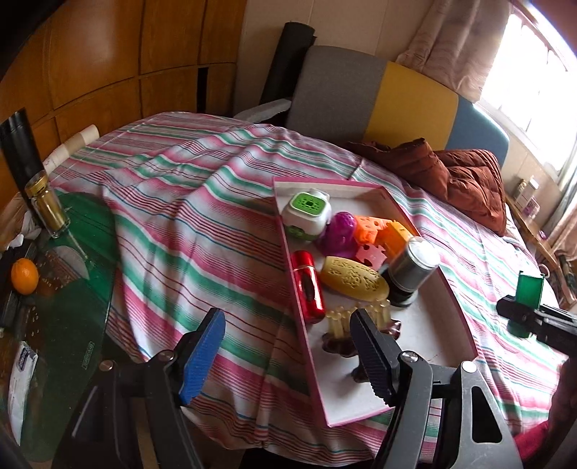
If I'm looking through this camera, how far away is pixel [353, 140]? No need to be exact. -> 90cm
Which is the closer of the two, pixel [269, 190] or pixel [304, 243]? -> pixel [304, 243]
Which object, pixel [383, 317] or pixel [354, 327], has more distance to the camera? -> pixel [383, 317]
